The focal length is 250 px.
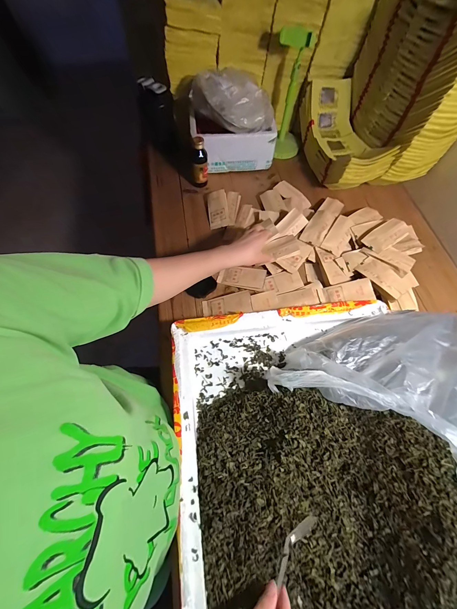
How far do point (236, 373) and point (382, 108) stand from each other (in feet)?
2.430

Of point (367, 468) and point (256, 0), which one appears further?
point (256, 0)

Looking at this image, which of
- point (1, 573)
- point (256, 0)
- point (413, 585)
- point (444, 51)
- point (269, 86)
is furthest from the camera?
point (269, 86)

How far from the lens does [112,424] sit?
23.2cm

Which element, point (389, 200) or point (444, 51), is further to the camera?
point (389, 200)

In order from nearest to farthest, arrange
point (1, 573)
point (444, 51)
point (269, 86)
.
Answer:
point (1, 573) → point (444, 51) → point (269, 86)

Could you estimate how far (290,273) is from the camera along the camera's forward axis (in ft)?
1.938

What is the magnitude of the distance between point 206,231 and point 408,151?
0.518 m

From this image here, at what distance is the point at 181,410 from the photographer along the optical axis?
1.412 ft

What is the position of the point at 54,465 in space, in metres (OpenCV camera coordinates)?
(-0.126, 0.116, 0.181)

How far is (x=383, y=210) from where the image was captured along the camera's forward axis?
29.14 inches

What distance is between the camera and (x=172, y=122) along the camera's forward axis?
807mm

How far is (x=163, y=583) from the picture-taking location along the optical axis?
16.49 inches

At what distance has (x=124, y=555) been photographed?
0.724ft

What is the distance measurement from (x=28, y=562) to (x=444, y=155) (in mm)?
983

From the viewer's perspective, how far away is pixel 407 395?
36.2cm

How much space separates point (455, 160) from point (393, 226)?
0.248m

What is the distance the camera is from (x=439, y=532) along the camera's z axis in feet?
1.154

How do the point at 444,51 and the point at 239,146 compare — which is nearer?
the point at 444,51

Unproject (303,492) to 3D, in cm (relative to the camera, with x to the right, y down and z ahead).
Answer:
(11.8, 29.9, 39.6)

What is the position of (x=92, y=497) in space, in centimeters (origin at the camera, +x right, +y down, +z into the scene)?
(-10.8, 15.3, 19.8)

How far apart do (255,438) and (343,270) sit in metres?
0.412

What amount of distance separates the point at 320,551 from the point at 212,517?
0.162m
